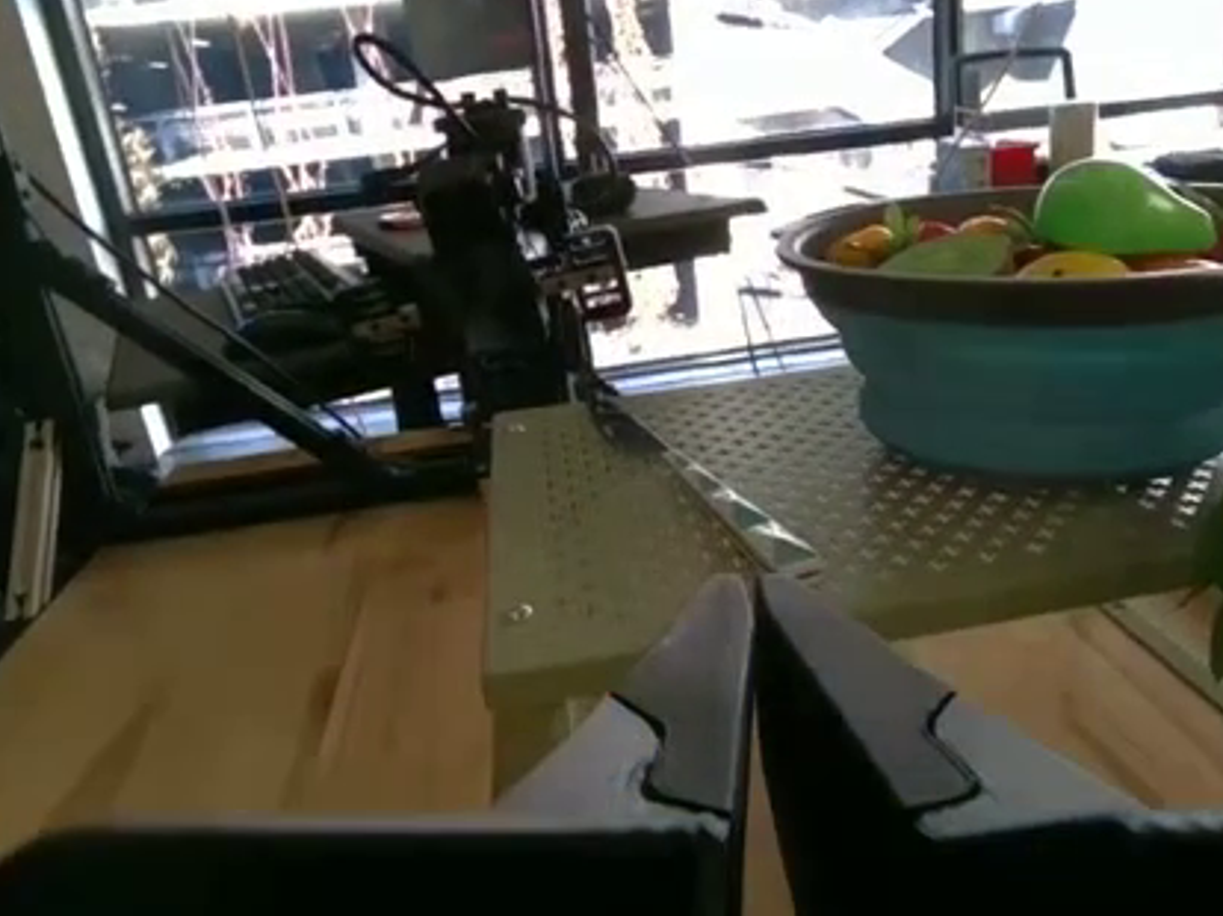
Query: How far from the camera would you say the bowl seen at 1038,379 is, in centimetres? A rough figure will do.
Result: The bowl seen at 1038,379 sits about 29 centimetres away.
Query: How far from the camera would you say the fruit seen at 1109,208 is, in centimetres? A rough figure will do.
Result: The fruit seen at 1109,208 sits about 35 centimetres away.
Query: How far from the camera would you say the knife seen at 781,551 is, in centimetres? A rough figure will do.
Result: The knife seen at 781,551 sits about 28 centimetres away.
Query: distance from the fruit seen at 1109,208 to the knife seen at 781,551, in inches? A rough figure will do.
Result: About 7 inches apart.
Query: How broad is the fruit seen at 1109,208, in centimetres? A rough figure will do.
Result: 3 centimetres, roughly.
